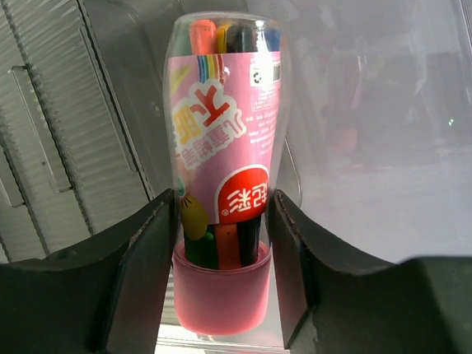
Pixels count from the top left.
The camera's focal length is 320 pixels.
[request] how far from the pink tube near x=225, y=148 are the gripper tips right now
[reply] 0.041 metres
